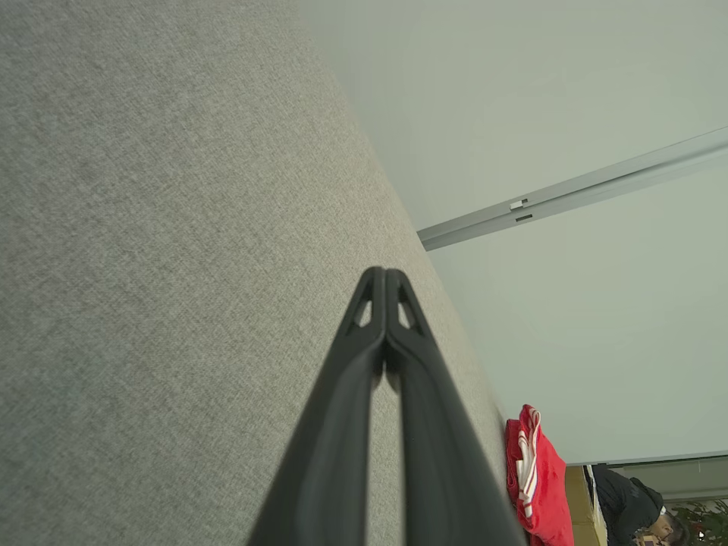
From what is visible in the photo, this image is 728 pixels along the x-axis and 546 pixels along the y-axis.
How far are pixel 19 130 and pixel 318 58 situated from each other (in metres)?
0.262

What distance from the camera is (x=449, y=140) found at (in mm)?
710

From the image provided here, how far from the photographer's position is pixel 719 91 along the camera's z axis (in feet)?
1.858

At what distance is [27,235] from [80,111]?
0.177ft

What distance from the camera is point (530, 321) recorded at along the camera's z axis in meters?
0.929

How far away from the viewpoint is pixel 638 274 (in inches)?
31.11

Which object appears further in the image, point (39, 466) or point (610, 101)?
point (610, 101)

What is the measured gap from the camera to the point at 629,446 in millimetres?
1098

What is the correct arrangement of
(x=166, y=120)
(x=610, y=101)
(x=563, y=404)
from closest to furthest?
(x=166, y=120) → (x=610, y=101) → (x=563, y=404)

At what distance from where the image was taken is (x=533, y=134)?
672mm

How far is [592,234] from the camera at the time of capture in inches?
30.16

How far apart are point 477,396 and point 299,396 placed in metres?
0.331

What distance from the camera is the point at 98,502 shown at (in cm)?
12.2

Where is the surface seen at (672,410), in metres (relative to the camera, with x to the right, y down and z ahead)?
(0.840, 0.377, 0.979)

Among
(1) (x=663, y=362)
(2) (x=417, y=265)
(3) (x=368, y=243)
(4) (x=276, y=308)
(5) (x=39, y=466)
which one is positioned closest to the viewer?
(5) (x=39, y=466)

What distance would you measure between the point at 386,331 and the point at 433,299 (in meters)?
0.346

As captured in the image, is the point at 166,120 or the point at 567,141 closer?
the point at 166,120

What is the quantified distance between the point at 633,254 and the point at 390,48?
25.58 inches

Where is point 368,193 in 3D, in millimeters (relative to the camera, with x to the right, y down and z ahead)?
(4, -73, 339)

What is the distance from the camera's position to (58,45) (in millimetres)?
136

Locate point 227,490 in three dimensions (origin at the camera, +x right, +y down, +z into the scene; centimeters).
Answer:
(-5.8, 9.3, 15.9)

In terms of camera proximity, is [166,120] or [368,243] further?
[368,243]
